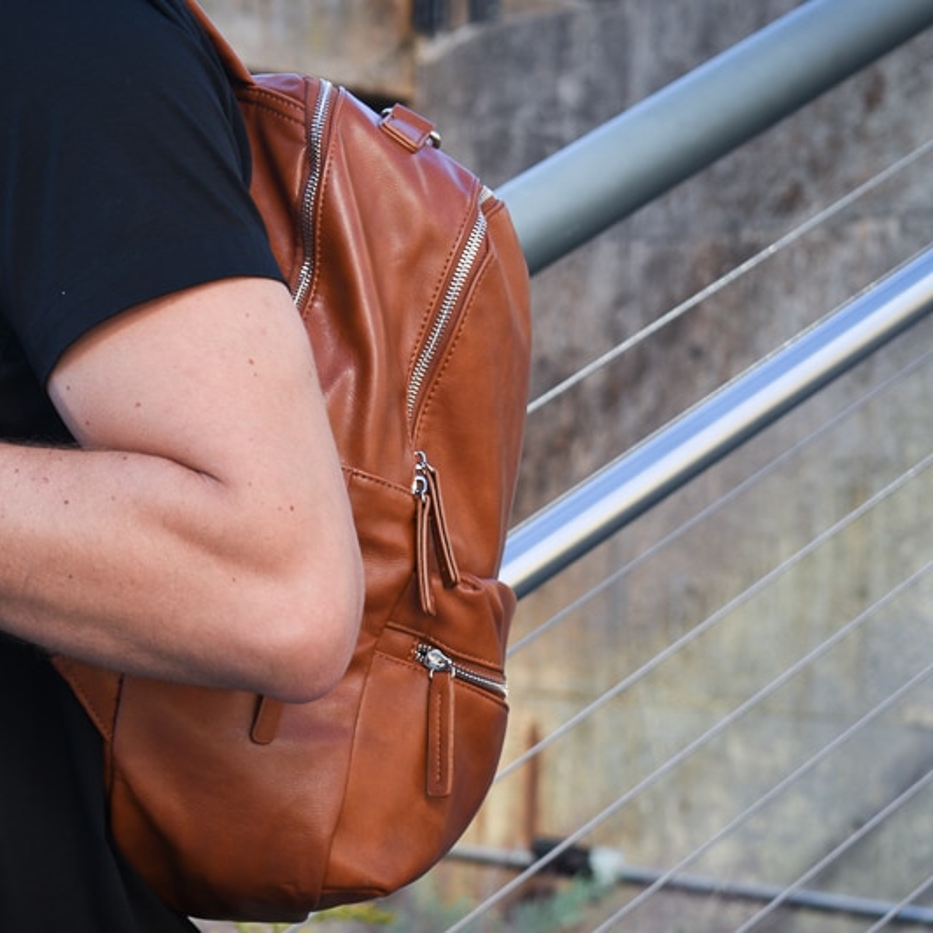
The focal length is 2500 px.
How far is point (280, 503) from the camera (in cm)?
102.8
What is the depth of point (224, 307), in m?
1.028
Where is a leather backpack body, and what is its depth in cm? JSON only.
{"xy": [419, 534], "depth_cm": 115.3}
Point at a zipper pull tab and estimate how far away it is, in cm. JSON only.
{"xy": [431, 533], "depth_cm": 116.7}
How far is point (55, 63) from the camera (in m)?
1.035
